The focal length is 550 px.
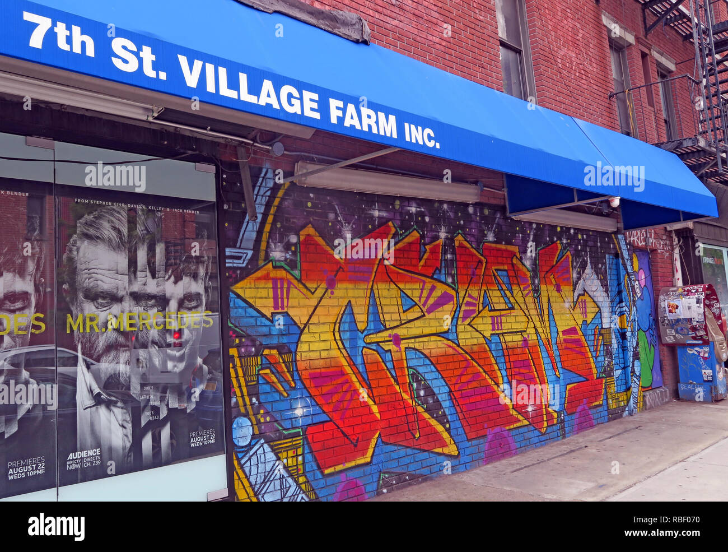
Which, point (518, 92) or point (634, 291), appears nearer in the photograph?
point (518, 92)

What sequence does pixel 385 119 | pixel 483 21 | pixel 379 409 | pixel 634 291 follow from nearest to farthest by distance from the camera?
1. pixel 385 119
2. pixel 379 409
3. pixel 483 21
4. pixel 634 291

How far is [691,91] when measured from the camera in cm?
1088

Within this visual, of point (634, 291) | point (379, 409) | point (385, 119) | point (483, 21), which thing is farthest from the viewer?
point (634, 291)

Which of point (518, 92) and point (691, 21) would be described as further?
point (691, 21)

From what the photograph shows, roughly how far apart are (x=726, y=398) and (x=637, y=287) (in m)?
3.07

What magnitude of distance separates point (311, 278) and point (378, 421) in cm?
161

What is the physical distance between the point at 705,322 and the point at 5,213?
10691 mm

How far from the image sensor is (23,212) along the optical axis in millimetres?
3646

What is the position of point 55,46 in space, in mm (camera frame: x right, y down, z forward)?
(-1466, -1089, 2607)

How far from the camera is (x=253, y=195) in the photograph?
4844mm

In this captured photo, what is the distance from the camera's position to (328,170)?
5.06m

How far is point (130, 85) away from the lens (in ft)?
9.35

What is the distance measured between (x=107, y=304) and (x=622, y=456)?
604cm

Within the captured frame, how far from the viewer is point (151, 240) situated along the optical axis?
421cm

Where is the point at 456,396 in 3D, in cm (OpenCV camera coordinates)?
(106, 139, 633)

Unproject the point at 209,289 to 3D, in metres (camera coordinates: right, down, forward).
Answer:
(-1.27, 0.11, 4.50)

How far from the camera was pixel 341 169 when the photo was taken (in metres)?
5.38

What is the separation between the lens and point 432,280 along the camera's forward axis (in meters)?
6.29

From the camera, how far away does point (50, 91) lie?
11.3 ft

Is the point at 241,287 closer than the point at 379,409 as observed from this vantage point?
Yes

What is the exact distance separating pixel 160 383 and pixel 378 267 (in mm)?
2523

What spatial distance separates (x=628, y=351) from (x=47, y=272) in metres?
8.86
